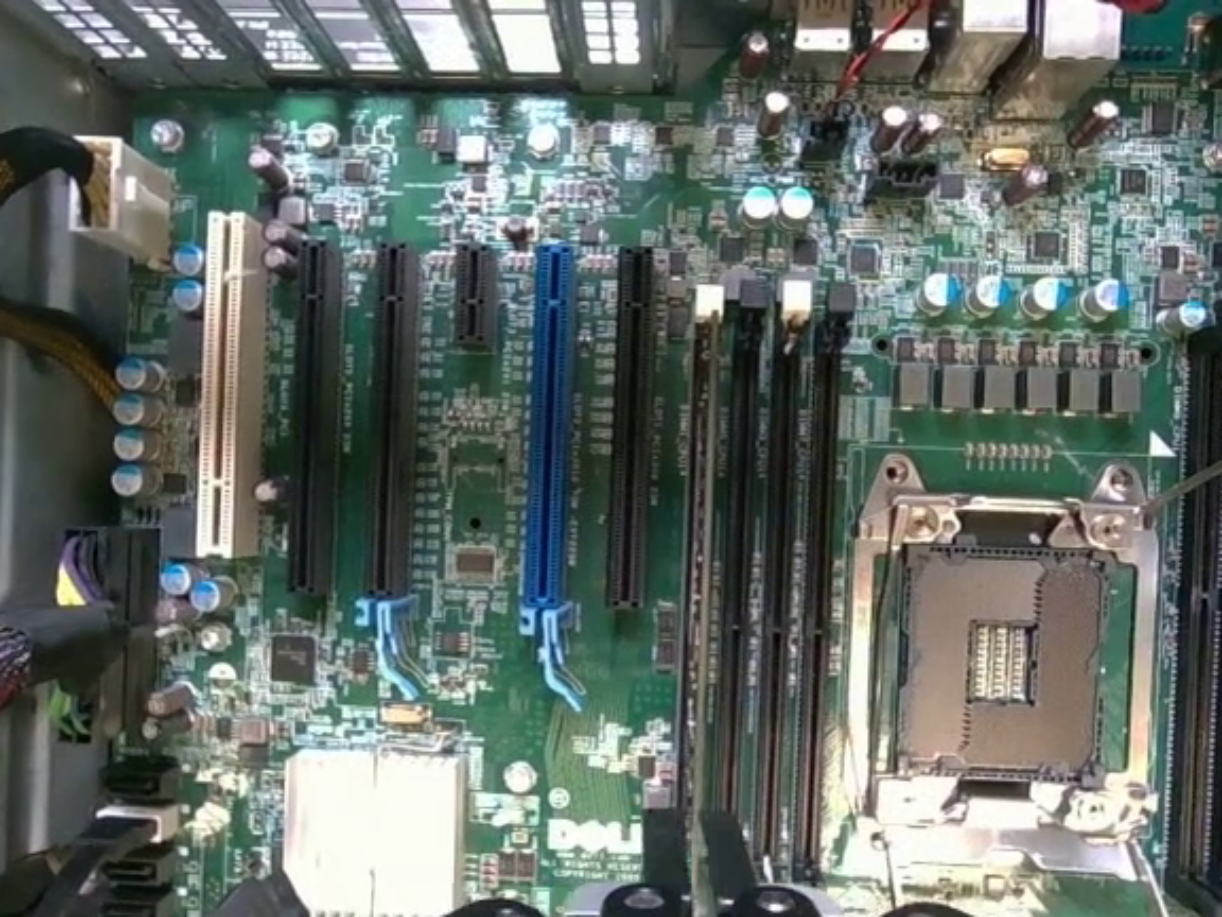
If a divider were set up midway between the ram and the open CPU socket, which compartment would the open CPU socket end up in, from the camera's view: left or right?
Right
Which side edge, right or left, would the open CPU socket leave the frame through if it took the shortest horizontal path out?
Right
